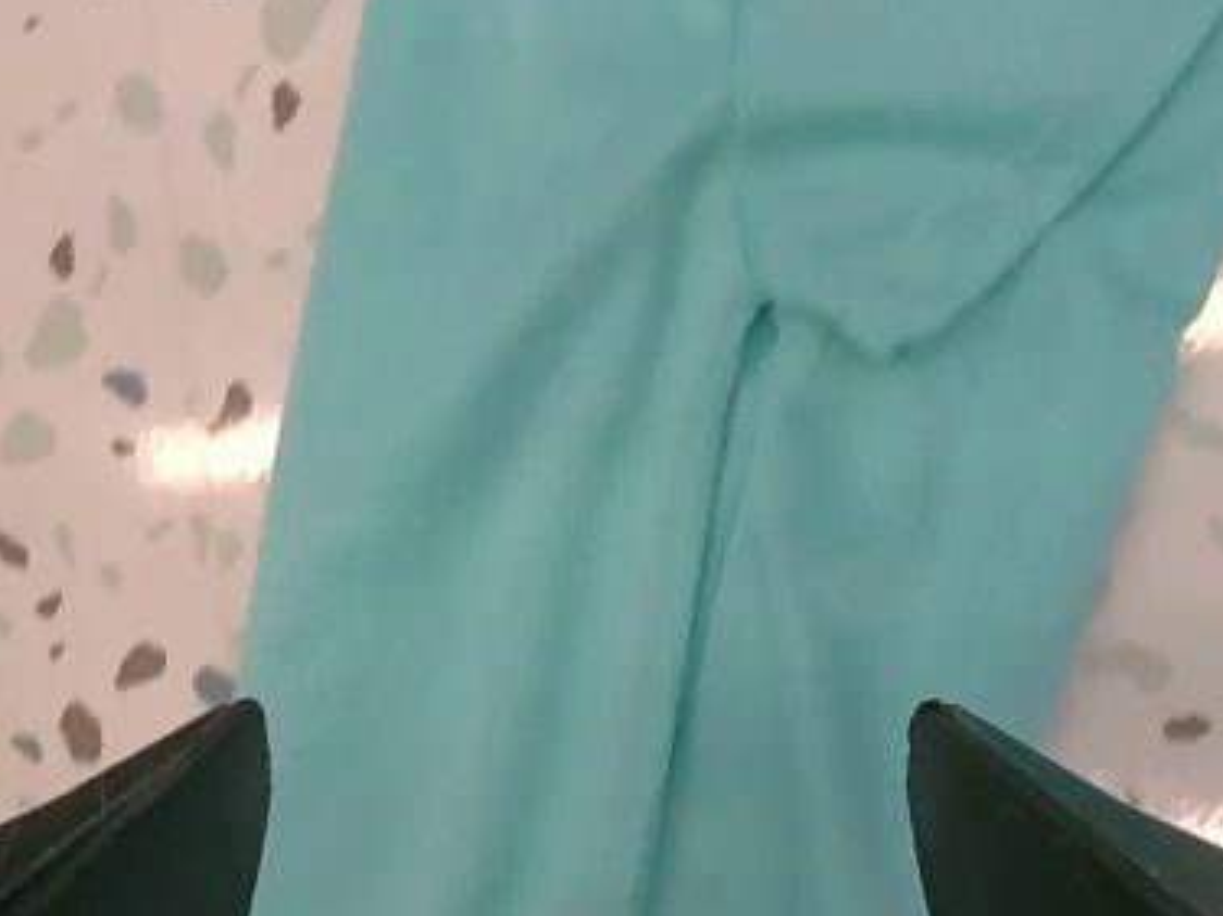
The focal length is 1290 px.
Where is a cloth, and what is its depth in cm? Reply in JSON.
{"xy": [813, 128], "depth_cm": 31.1}
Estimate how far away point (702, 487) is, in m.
0.327
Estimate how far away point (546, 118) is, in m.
0.329
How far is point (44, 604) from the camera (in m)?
0.385
